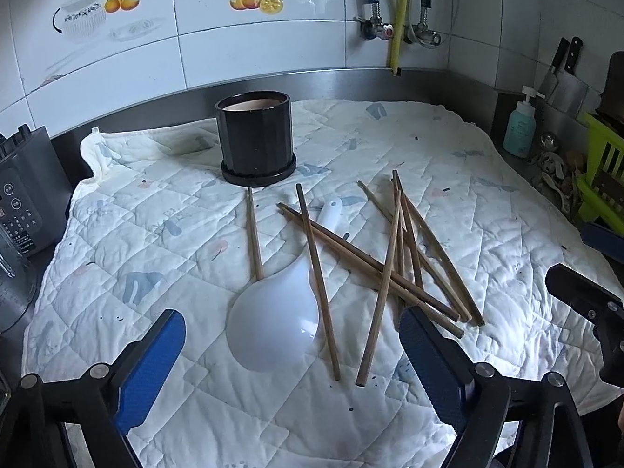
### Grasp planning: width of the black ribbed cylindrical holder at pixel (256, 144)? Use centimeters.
9.7 cm wide.

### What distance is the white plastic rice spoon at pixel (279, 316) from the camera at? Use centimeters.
Looks like 22.8 cm.

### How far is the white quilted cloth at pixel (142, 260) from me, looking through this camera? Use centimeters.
28.5 cm.

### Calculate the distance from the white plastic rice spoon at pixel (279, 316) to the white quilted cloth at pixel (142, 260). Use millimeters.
170 mm

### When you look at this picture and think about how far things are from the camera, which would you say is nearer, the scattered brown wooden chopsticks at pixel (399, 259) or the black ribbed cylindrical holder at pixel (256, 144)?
The scattered brown wooden chopsticks is closest.

